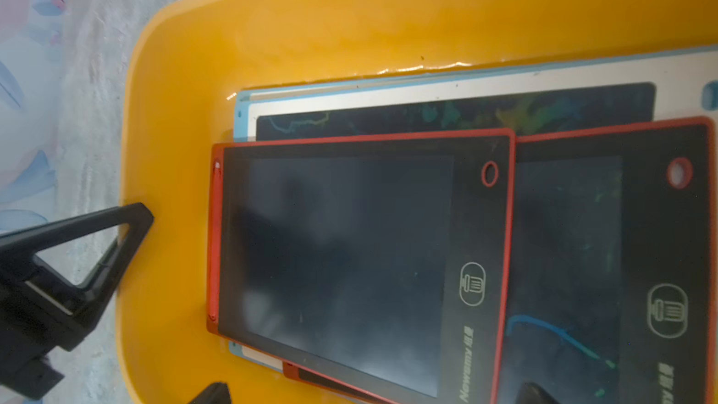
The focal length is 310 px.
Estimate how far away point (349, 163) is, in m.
0.182
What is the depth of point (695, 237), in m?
0.118
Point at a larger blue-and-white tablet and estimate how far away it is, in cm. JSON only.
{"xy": [456, 101], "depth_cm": 15.8}
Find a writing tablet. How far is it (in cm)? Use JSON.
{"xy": [360, 273], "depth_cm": 18.1}
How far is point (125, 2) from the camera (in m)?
0.337
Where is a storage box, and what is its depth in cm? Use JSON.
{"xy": [385, 21], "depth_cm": 15.3}
